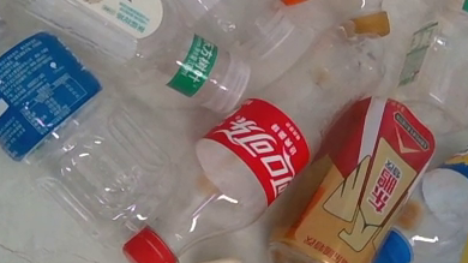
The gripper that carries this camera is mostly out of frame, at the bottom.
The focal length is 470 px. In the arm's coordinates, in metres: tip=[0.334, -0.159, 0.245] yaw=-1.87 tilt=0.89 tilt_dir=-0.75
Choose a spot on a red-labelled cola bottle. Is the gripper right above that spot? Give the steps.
Red-labelled cola bottle: at (250, 163)
Where the gripper would land: (47, 243)
Gap right in the image ≈ 0.103 m
Gap up in the image ≈ 0.045 m
Image right, in the arm's axes = (cos(yaw), sin(yaw)) = (cos(-1.87), sin(-1.87)) = (-0.295, -0.956)
Image up, in the arm's axes = (-sin(yaw), cos(yaw)) = (0.956, -0.295)
Move = gap right × image right + gap up × image up = 0.103 × (-0.295, -0.956) + 0.045 × (0.956, -0.295) = (0.013, -0.112) m
New position = tip + move = (0.334, -0.159) + (0.013, -0.112) = (0.347, -0.271) m
Length of the move = √(0.013² + (-0.112)²) = 0.113 m
Lined up (within 0.02 m)? 0.113 ≥ 0.02, so no
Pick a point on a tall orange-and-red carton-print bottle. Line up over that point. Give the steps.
Tall orange-and-red carton-print bottle: at (358, 191)
Where the gripper would land: (47, 243)
Gap right in the image ≈ 0.182 m
Gap up in the image ≈ 0.031 m
Image right, in the arm's axes = (cos(yaw), sin(yaw)) = (cos(-1.87), sin(-1.87)) = (-0.295, -0.956)
Image up, in the arm's axes = (-sin(yaw), cos(yaw)) = (0.956, -0.295)
Move = gap right × image right + gap up × image up = 0.182 × (-0.295, -0.956) + 0.031 × (0.956, -0.295) = (-0.024, -0.183) m
New position = tip + move = (0.334, -0.159) + (-0.024, -0.183) = (0.310, -0.342) m
Length of the move = √((-0.024)² + (-0.183)²) = 0.185 m
Lined up before moving (within 0.02 m)? 0.185 ≥ 0.02, so no
